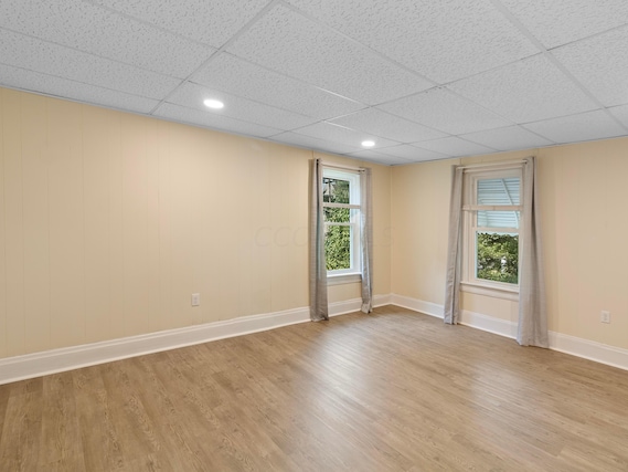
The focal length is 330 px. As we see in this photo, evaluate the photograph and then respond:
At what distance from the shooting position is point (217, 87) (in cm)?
249

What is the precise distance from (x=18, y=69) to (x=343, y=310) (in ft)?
14.1

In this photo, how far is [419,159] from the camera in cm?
496

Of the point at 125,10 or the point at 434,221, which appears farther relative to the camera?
the point at 434,221

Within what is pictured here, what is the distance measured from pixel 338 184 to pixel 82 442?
414cm

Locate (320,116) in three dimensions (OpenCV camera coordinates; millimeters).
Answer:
(66, -1108, 3068)

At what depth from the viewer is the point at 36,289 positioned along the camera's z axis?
286 cm

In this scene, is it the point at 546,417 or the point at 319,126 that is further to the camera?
the point at 319,126

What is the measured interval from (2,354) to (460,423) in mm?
3575

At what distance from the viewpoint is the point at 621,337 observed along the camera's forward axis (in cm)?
325

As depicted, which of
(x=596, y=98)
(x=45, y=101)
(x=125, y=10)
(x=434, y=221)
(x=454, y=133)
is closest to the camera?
(x=125, y=10)

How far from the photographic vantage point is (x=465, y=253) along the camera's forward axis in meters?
4.62

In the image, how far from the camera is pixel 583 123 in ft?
9.46

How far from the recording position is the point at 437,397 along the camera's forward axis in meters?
2.61

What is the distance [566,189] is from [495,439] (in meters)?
2.92

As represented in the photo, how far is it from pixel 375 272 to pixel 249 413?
3449 mm

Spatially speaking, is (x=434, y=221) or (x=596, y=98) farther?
(x=434, y=221)

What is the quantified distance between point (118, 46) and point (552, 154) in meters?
4.27

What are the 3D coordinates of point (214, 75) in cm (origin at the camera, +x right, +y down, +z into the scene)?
(-67, -109, 228)

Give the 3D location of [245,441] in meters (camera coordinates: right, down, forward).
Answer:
(-0.43, 1.29, 2.09)

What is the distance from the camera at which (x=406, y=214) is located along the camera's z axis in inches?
212

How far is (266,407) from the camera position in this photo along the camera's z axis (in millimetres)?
2468

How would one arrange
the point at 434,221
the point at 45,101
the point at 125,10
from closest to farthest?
the point at 125,10, the point at 45,101, the point at 434,221
